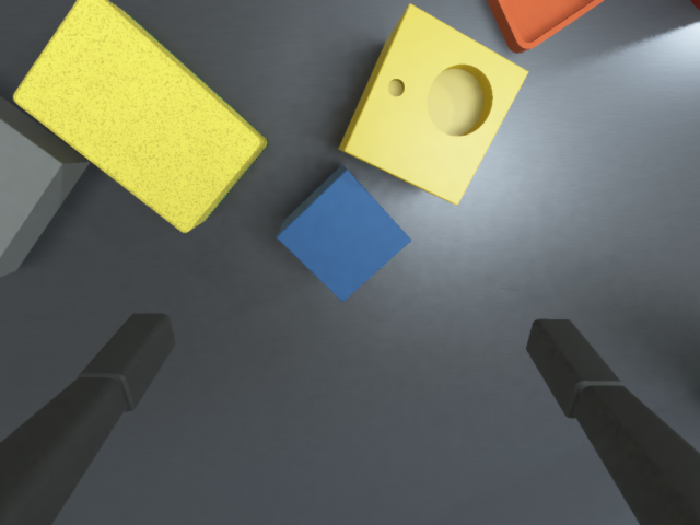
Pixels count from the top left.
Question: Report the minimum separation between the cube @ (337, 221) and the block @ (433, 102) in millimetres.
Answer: 7 millimetres

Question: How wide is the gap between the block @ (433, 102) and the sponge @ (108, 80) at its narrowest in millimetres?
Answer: 40 millimetres

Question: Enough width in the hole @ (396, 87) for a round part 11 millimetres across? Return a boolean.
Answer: False

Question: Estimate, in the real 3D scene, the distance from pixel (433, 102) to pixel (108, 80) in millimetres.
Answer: 147 millimetres

